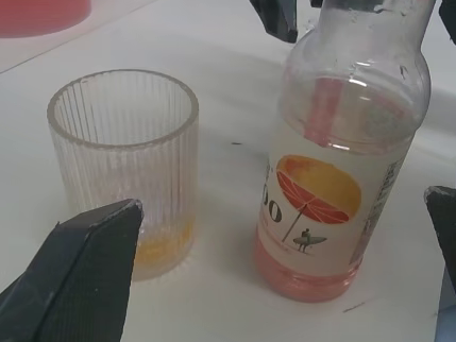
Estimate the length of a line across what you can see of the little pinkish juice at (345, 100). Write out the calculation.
True size ≈ 5.8 cm
Endpoints: (281, 88), (425, 116)
Size in pixels = √((425 - 281)² + (116 - 88)²) = 147 px
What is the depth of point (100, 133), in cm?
21.8
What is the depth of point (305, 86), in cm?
16.0
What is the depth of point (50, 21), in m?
0.428
